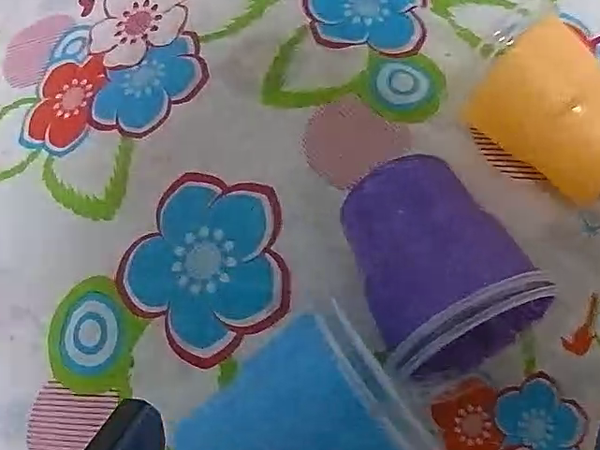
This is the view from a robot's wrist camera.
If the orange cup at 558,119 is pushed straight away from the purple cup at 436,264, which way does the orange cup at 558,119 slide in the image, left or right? right
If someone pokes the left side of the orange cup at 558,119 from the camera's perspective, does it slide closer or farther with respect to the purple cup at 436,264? farther
